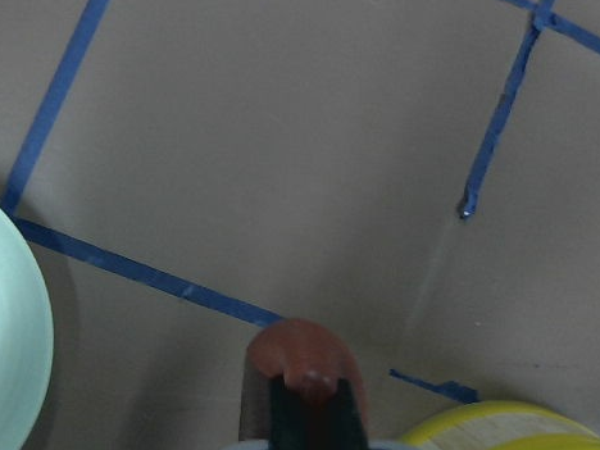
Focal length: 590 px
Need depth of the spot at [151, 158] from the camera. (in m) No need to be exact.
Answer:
The depth is 0.33 metres.
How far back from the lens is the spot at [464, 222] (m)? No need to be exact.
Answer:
Looks like 0.37 metres.
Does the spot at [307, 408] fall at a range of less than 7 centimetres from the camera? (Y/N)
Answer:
N.
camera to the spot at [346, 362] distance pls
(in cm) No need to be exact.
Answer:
The camera is 16 centimetres from the spot at [346, 362].
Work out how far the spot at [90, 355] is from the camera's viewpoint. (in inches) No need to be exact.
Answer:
Close to 13 inches.
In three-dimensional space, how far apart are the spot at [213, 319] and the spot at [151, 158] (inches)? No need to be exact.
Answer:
Straight line: 4 inches.
